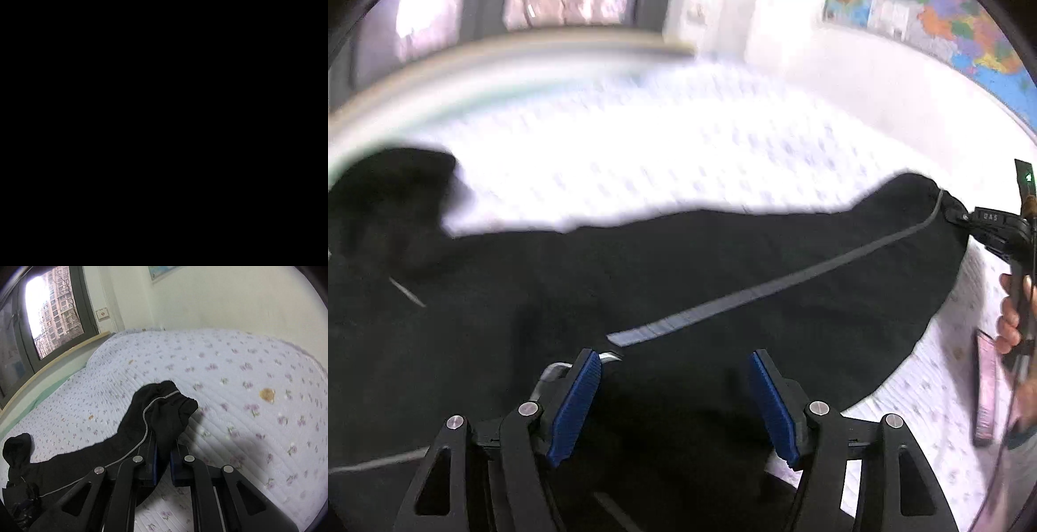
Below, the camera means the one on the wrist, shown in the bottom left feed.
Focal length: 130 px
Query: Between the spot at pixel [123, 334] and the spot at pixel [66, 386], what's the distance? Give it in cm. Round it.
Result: ~47cm.
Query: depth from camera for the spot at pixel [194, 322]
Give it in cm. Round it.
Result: ~46cm.
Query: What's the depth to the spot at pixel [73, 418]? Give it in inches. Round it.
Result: ~16in.
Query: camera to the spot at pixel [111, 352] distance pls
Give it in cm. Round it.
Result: ~54cm.
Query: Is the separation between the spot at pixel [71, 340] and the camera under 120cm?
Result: Yes.
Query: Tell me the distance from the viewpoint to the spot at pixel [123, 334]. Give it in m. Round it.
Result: ~0.65m.
